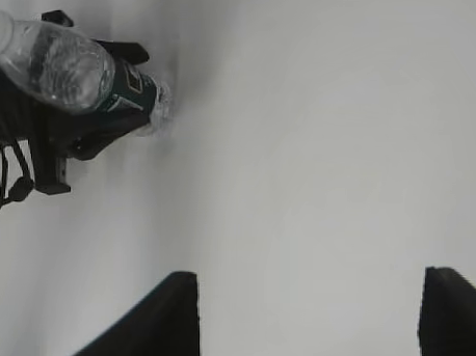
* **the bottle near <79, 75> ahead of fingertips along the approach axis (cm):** 27.2
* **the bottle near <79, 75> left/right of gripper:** left
